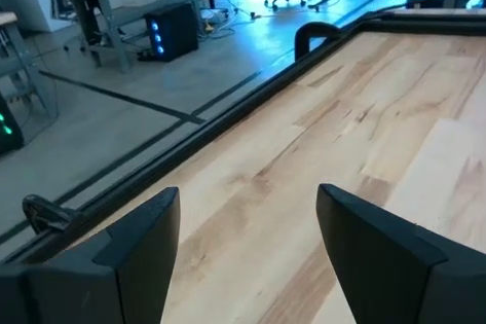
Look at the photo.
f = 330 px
Could you tell me how far to the left or right the black frame rail at <53, 240> is from the fingers in centimeters? Reply in plain English.

Close to 17.0 cm to the left.

you need to point at the black frame rail at <53, 240> - up or down in your camera picture? Reply in plain English.

Should be down.

how far do I still have to push forward to be even with the black frame rail at <53, 240>
Use centimeters. Reply in plain English.

I'd say 17.5 cm.

